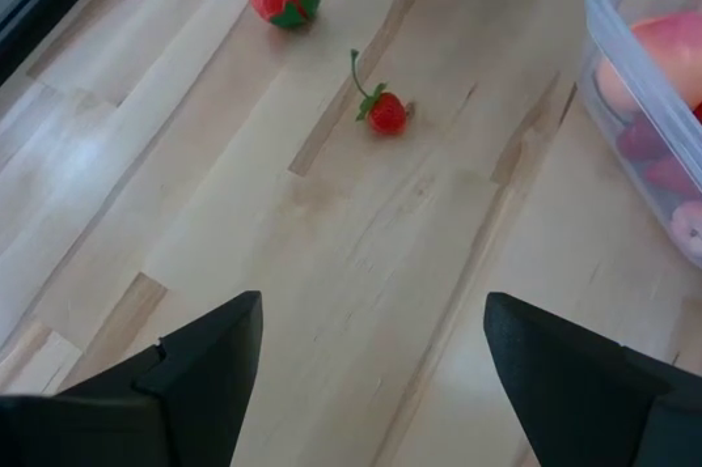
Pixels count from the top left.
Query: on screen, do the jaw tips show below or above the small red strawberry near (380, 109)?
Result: below
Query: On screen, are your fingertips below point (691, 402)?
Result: no
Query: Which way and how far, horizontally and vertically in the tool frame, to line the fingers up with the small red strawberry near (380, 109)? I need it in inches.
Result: right by 0.6; up by 1.6
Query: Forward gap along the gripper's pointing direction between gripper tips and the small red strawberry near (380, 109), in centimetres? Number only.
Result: 16.1
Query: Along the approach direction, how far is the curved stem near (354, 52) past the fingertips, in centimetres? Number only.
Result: 21.2
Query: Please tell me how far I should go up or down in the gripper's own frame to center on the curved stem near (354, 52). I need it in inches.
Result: up by 2.9
